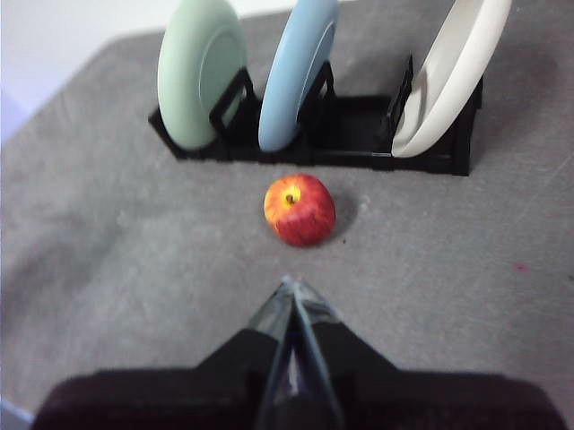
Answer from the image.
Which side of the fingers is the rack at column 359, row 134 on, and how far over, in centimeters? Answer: Right by 8.2 centimeters
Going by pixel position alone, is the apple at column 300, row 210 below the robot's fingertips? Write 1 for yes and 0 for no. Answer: 0
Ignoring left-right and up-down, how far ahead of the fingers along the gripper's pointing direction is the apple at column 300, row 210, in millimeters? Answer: 246 millimeters
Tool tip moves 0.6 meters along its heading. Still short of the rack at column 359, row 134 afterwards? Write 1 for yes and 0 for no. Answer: 0
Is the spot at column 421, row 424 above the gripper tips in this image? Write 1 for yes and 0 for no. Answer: 0
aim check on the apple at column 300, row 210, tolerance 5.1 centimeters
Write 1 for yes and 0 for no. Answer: 0
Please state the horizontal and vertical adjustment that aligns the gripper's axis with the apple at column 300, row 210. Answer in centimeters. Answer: Right by 0.7 centimeters / down by 6.5 centimeters
